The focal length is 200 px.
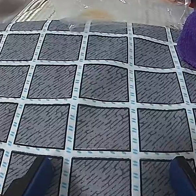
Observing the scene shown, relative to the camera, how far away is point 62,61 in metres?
0.177

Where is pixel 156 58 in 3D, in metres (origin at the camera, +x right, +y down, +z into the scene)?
(0.053, -0.036, 0.179)

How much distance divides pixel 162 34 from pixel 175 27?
0.039 meters

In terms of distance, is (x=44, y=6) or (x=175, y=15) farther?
(x=44, y=6)

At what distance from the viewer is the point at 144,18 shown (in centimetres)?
23.3

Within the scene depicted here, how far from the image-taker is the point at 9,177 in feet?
0.370

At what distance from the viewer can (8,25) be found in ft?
0.669

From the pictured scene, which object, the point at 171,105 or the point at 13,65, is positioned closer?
the point at 171,105

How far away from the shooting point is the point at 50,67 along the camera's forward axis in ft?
0.567

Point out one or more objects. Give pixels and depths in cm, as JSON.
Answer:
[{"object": "checked cover", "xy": [98, 108], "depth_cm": 14.7}]

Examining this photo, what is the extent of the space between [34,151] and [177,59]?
0.476ft

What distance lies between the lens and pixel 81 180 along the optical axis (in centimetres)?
11.3

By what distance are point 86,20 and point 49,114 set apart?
0.118 m

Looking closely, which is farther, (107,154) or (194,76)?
(194,76)

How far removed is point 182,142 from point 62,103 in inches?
3.53

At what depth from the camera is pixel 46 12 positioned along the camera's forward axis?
0.256 metres

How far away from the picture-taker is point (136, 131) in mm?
133

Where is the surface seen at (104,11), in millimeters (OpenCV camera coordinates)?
(7, -106, 232)
